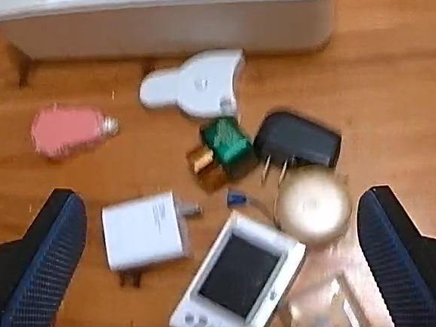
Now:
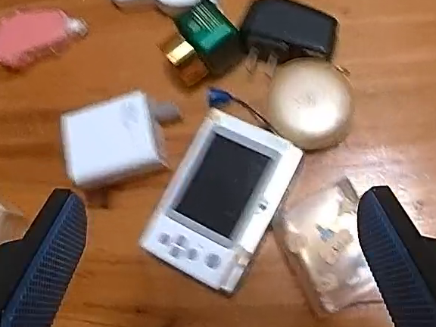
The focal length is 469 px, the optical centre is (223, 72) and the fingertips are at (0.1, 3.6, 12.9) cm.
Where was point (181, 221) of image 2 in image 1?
[203, 304]
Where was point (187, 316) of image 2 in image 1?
out of view
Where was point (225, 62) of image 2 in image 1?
[243, 168]
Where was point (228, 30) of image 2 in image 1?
[246, 145]
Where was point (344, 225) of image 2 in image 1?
[338, 313]
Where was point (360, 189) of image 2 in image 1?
[354, 280]
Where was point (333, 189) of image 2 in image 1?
[331, 281]
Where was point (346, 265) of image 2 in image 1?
out of view
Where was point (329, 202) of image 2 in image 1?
[327, 292]
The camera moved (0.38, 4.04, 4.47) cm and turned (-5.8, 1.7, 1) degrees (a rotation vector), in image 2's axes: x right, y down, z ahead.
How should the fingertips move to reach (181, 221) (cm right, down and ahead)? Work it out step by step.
In image 1: (203, 304)
Lens distortion: too large to triangulate
Depth by eye ≈ 23.7 cm
Right of the camera ≈ -2.2 cm
Down from the camera ≈ 7.8 cm
Offset = (right, down, depth) − fingertips = (-2.2, 7.8, 23.7) − (0.1, 3.6, 12.9) = (-2.3, 4.2, 10.8) cm
Between the fingers? no
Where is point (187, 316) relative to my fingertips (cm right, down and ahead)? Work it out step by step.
In image 1: out of view, so can't triangulate
Depth by eye ≈ 23.7 cm
Right of the camera ≈ -2.0 cm
Down from the camera ≈ 13.7 cm
Offset = (right, down, depth) − fingertips = (-2.0, 13.7, 23.7) − (0.1, 3.6, 12.9) = (-2.1, 10.1, 10.8) cm
Between the fingers? no
